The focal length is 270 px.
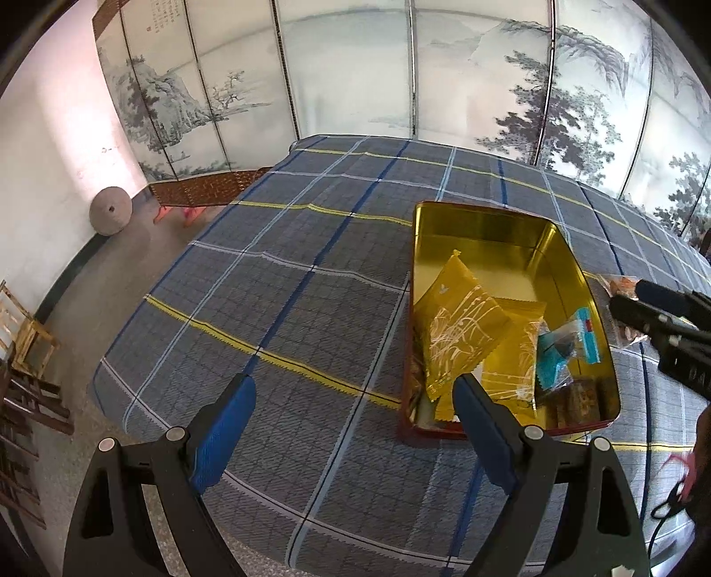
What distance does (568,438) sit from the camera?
152 mm

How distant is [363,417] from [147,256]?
1.960m

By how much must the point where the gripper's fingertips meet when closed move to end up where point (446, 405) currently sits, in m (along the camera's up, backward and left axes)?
(-0.030, -0.026, -0.058)

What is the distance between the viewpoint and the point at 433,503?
14.6 centimetres

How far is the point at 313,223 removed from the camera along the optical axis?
351 millimetres

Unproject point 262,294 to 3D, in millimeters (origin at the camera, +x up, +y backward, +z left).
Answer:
(7, -278, 97)

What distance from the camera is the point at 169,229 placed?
1628mm

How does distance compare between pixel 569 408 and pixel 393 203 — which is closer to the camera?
pixel 569 408

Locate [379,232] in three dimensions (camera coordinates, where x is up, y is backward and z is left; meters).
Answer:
(0.085, -0.327, -0.031)

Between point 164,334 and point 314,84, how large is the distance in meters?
1.065

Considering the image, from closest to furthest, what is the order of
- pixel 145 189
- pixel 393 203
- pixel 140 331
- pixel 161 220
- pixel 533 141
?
pixel 140 331 → pixel 393 203 → pixel 533 141 → pixel 161 220 → pixel 145 189

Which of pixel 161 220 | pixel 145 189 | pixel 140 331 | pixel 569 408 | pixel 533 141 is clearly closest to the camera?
pixel 569 408

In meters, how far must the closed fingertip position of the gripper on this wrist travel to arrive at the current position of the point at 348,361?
0.095

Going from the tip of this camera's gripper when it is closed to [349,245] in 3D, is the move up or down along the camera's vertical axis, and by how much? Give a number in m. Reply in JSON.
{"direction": "up", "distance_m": 0.101}

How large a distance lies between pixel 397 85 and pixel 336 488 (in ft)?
3.712

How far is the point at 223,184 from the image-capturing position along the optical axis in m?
1.393

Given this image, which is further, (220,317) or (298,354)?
(220,317)

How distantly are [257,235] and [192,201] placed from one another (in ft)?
5.539

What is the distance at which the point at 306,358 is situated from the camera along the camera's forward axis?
228mm

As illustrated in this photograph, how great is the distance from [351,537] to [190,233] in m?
1.873

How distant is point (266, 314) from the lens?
0.261 meters

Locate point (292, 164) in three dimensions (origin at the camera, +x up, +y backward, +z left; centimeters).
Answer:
(27.7, -49.2, 12.4)

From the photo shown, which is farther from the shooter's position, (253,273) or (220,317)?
(253,273)

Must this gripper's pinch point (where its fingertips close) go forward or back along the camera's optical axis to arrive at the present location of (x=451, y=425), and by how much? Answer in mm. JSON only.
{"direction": "forward", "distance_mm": 25}

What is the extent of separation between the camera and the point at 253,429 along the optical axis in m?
0.190

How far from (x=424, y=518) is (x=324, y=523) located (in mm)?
69

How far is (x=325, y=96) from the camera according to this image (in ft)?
2.833
